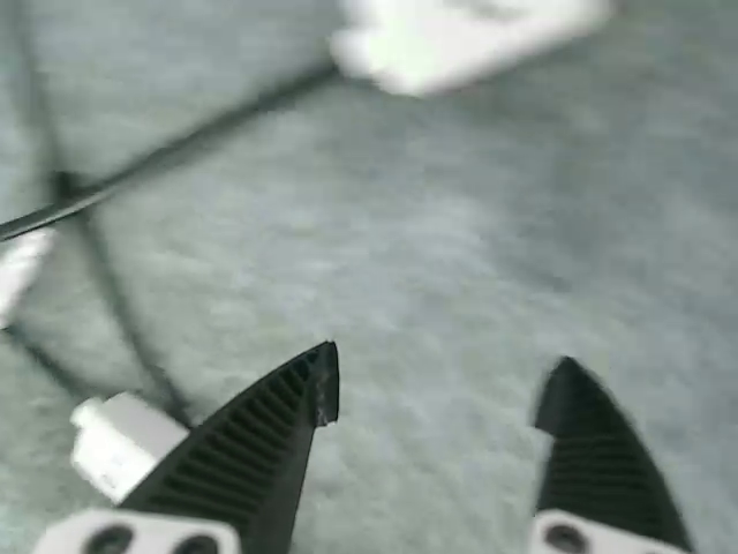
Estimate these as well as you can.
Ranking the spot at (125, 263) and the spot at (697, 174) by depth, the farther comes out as the spot at (125, 263).
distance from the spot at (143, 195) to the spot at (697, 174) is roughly 16 cm
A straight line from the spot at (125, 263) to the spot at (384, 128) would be 10 cm long.
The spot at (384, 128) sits 15 cm from the camera.
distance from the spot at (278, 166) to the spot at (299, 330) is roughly 5 cm
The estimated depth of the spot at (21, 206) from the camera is 18 cm.
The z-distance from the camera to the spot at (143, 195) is 17 cm.
